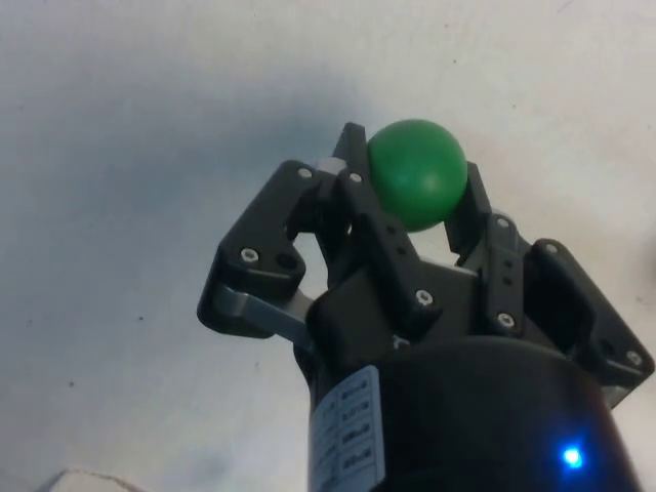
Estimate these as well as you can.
Q1. If I'm looking through this camera, how far away is the ball located at (417, 173)? Give it in cm.
A1. 21

Q2. How far from the ball located at (417, 173) is the spot at (612, 118)? Give it in cm.
A2. 17

Q3. please estimate depth for the spot at (235, 382)
Give it in cm.
A3. 45

Q4. Let me check the distance from the spot at (196, 54) to the spot at (194, 158). Give it in cm.
A4. 6

Q5. Please report the distance between the lens and the spot at (603, 205). Give it in cm.
A5. 36

Q6. What depth would a depth sensor at the camera report for the spot at (612, 118)? Give it in cm.
A6. 32

